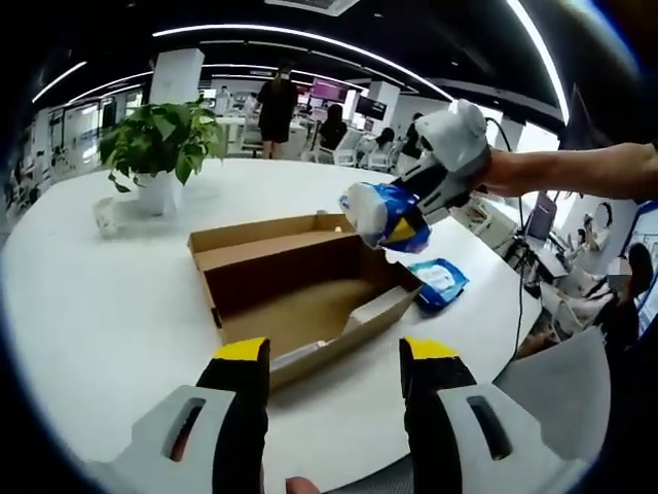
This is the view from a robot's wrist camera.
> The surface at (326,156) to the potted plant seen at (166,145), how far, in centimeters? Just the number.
266.3
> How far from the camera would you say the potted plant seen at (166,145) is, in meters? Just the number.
0.322
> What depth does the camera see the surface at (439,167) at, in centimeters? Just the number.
25.6
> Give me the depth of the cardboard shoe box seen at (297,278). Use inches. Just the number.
14.3
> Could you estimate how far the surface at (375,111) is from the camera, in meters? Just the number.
3.445
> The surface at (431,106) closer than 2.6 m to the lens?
Nope.
